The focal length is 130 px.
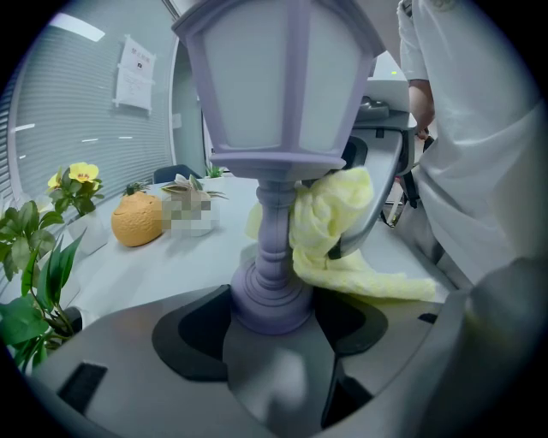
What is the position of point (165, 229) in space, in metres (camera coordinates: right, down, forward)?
(-0.182, 0.016, 0.180)

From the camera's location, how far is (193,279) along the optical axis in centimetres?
11.4

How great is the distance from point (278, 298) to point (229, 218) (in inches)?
6.97

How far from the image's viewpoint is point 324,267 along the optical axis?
0.069m

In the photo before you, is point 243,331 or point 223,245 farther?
point 223,245

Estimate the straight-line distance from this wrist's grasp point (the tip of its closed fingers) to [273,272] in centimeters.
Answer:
4.2

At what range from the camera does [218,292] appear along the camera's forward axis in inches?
2.80

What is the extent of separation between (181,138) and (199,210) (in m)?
2.112

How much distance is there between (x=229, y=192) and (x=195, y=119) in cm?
198.6

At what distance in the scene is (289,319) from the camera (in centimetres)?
7.7

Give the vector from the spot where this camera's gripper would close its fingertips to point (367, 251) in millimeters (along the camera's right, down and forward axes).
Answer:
(129, -7, 51)

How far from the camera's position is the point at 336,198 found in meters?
0.050

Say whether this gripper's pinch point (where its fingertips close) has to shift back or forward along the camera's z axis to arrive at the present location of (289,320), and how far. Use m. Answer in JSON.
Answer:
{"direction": "back", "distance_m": 0.033}

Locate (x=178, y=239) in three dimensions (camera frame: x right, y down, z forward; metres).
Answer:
(-0.142, 0.030, 0.165)

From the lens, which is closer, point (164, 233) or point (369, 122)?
point (369, 122)

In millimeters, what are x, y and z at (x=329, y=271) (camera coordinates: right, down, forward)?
(32, 30, 68)

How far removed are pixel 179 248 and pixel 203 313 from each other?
0.137 meters

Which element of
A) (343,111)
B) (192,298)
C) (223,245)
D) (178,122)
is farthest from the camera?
(178,122)

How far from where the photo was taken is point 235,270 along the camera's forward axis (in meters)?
0.129

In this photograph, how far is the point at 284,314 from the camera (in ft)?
0.247

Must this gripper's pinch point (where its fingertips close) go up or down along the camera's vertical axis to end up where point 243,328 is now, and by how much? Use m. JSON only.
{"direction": "down", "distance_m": 0.029}

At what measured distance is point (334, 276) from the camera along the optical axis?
2.60 inches

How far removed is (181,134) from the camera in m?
1.402

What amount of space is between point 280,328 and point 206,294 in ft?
0.183

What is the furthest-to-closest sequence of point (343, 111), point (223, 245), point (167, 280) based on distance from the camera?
point (223, 245) > point (167, 280) > point (343, 111)

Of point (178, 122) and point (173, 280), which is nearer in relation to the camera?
point (173, 280)

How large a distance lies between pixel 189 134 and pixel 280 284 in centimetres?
224.2
